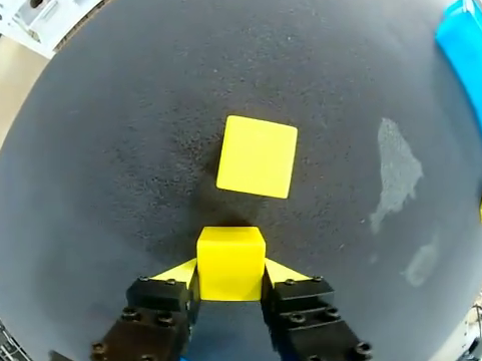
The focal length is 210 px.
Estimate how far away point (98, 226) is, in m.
0.116
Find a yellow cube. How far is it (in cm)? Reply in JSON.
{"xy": [230, 263], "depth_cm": 8.6}
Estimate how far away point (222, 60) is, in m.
0.110
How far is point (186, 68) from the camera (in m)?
0.110
